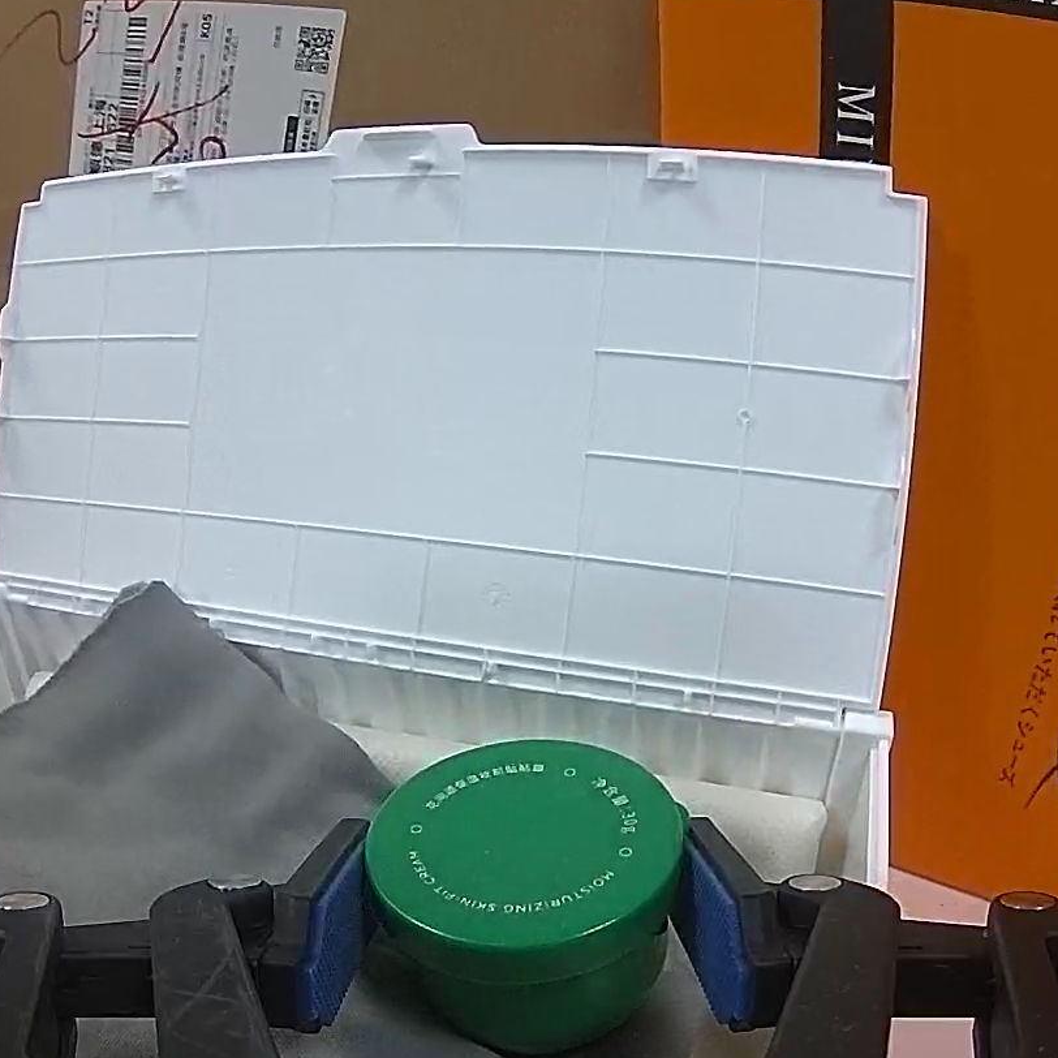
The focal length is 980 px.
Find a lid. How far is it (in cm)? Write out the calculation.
Position in the image: (580, 421)
Endpoints: (429, 668), (478, 143)
Span in pixels = √((478 - 429)² + (668 - 143)²) = 527 px
True span ≈ 10.4 cm
Distance from the camera = focal length · true span / span in pixels = 980 · 10.4 / 527 = 19.3 cm
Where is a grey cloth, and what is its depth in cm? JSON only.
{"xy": [159, 762], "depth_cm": 18.3}
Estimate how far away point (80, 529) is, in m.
0.210
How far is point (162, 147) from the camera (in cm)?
31.9
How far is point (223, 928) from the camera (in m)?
0.089
